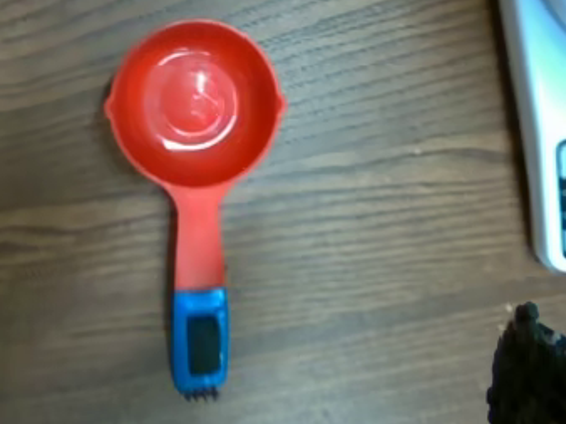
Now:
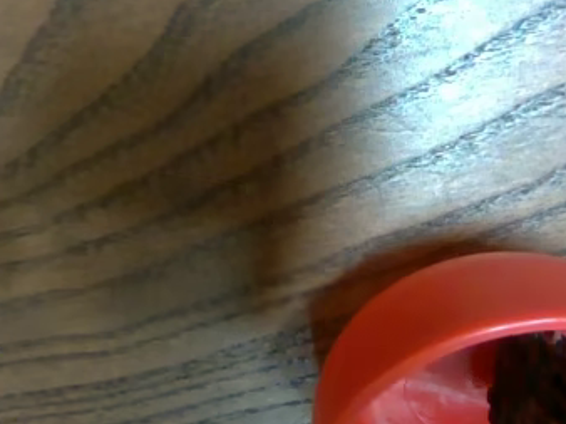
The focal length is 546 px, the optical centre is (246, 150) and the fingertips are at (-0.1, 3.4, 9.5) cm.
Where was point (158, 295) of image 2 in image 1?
[48, 64]
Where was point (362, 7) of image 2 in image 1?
out of view
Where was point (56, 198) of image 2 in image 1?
[1, 14]
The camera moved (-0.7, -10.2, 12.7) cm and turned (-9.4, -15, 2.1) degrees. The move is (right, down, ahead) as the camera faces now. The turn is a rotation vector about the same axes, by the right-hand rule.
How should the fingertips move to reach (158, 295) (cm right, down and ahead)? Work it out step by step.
Match in image 1: (48, 64)
Lens distortion: small
Without the rotation = (48, 64) rotated by (9.4, 15, -2.1) degrees = (190, -19)
Shift in y = -19 - 295 = -314 px
Pixels from centre = -19 - 150 = -169 px
Depth = (focal length * move down - pixels from centre * move ahead) / shift = (546 * (-10.2) - (-169) * 12.7) / (-314) = (-5569.2 - (-2146.3)) / (-314) = -3422.9 / (-314) = 10.9 cm
Right of the camera = (x - centre x) * depth / focal length = (158 - 246) * 10.9 / 546 = -1.8 cm
Down from the camera = (y - centre y) * depth / focal length = (295 - 150) * 10.9 / 546 = 2.9 cm
From the fingertips = (right, down, depth) - fingertips = (-1.8, 2.9, 10.9) - (-0.1, 3.4, 9.5) = (-1.7, -0.5, 1.4) cm
Is that point where the fingertips would close? maybe
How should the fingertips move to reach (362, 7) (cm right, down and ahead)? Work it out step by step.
Match in image 1: out of view, so can't triangulate
Depth: about 9.6 cm
Right of the camera = (x - centre x) * depth / focal length = (362 - 246) * 9.6 / 546 = 2.0 cm
Down from the camera = (y - centre y) * depth / focal length = (7 - 150) * 9.6 / 546 = -2.5 cm
From the fingertips = (right, down, depth) - fingertips = (2.0, -2.5, 9.6) - (-0.1, 3.4, 9.5) = (2.1, -5.9, 0.1) cm
Is that point where the fingertips would close? no
